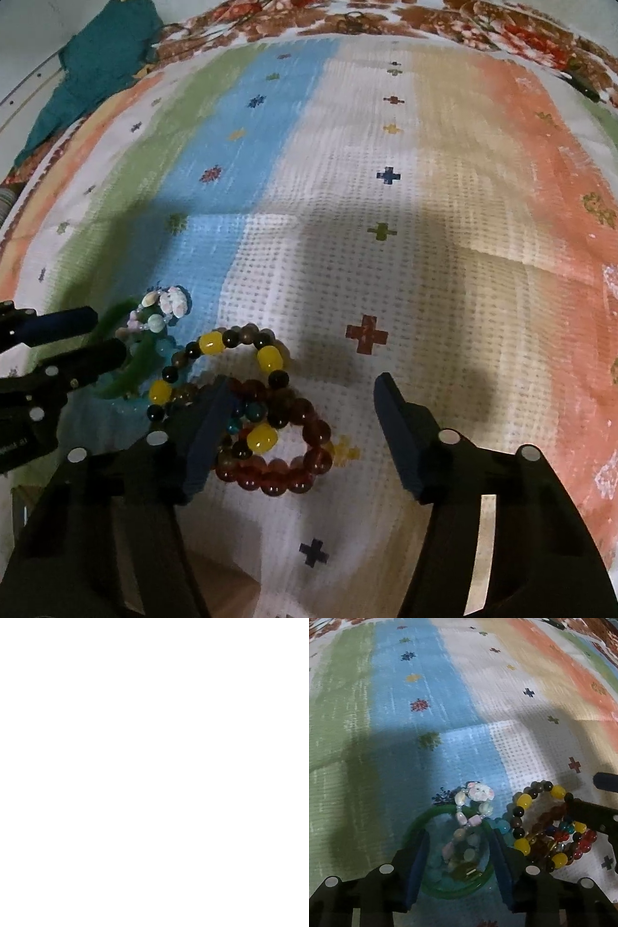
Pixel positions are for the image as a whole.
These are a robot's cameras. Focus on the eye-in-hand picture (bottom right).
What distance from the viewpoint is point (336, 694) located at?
19.5cm

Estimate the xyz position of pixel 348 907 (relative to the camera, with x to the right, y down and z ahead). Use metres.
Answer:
(-0.050, 0.057, 0.055)

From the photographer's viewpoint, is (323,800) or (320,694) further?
(320,694)

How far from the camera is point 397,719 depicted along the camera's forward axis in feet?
0.605

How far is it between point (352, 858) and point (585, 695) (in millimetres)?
383

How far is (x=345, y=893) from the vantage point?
5.7cm

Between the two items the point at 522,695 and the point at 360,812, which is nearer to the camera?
the point at 360,812

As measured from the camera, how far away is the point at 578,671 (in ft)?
0.966

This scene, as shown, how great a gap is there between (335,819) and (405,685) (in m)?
0.171

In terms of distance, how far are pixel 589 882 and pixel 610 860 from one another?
5.40 inches

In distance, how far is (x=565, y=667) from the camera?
0.947ft

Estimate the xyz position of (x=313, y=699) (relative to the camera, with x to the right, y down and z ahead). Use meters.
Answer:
(-0.208, -0.109, 0.189)

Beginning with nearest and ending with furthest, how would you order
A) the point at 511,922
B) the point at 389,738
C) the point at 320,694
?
the point at 511,922, the point at 389,738, the point at 320,694

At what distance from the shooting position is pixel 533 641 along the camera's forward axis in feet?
1.053

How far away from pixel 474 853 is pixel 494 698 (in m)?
0.170

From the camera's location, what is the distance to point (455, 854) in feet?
0.436

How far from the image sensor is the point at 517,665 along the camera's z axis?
255 mm
